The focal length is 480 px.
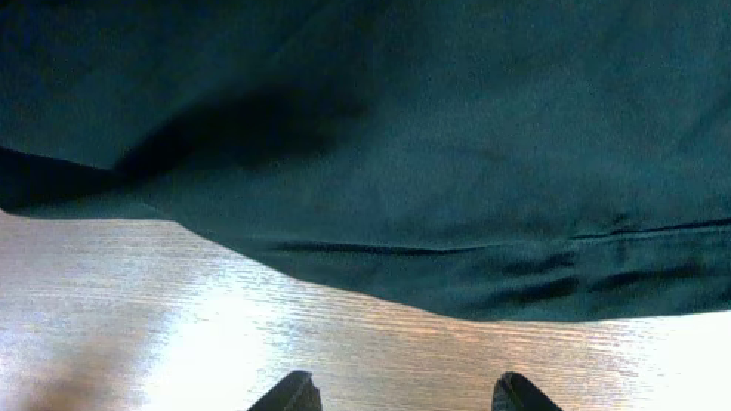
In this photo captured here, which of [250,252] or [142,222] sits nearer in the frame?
[250,252]

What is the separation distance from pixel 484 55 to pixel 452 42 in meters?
0.01

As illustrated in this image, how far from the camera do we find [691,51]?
6.18 inches

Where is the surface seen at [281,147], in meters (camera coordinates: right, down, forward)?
(-0.038, -0.027, 0.226)

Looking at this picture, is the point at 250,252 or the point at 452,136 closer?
the point at 452,136

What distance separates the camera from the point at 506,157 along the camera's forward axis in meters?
0.19

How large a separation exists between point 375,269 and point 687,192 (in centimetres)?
13.6

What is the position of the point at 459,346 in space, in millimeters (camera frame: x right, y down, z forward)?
(50, 75, 248)

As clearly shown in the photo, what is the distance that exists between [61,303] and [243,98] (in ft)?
0.80

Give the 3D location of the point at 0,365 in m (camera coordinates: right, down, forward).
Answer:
(-0.307, 0.136, 0.425)

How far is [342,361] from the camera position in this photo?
0.28 meters

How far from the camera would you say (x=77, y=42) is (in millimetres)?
247

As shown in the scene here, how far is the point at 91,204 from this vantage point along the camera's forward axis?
0.28 metres

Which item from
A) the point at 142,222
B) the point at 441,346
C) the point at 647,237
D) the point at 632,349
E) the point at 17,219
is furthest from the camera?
the point at 17,219

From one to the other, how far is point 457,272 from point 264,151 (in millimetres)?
106

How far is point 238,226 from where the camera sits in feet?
0.79

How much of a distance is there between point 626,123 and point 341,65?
11.6 cm

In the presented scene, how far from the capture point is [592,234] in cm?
18.9

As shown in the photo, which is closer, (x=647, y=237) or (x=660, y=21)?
(x=660, y=21)

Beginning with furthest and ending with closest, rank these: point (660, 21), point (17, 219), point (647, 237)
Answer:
1. point (17, 219)
2. point (647, 237)
3. point (660, 21)

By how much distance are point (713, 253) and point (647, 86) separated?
0.07 metres

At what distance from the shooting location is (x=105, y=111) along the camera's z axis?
0.26 m

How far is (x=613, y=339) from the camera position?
0.705 ft
